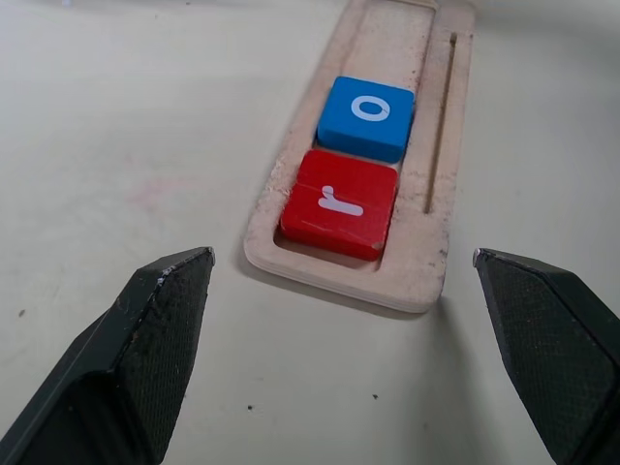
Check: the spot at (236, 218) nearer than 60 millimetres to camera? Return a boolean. false
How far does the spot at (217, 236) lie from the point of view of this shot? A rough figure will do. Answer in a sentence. Measured from the camera, the spot at (217, 236) is 123 millimetres away.
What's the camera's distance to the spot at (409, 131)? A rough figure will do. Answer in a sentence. In this image, the depth of the spot at (409, 131) is roughly 143 millimetres.
